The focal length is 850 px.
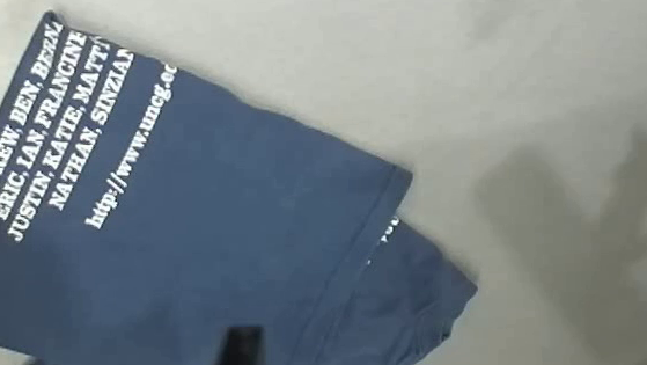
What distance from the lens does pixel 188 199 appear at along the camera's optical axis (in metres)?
0.608

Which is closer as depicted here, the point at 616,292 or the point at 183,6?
the point at 183,6

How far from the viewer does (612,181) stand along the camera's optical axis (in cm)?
66.2

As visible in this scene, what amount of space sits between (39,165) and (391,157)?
0.249 m

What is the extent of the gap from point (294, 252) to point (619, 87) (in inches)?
10.59

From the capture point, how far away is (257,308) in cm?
66.2

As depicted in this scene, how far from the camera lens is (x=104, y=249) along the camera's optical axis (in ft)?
2.015

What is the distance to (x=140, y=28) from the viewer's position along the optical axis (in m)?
0.570

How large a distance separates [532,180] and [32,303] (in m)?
0.386

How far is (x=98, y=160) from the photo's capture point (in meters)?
0.592

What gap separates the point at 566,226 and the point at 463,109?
0.138m

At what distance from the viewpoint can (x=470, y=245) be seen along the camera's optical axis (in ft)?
2.189

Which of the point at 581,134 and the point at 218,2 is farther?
the point at 581,134

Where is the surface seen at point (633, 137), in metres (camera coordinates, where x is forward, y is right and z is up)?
(0.648, 0.235, 0.034)

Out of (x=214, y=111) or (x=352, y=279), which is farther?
(x=352, y=279)

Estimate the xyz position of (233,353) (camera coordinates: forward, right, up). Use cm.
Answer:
(13.9, -1.5, -2.8)

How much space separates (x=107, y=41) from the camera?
566mm

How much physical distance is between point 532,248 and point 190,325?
0.278m

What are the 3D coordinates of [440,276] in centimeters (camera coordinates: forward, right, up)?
(66.7, 9.2, -7.5)

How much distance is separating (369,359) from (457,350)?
0.255 ft

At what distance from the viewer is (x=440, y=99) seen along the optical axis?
0.614 meters
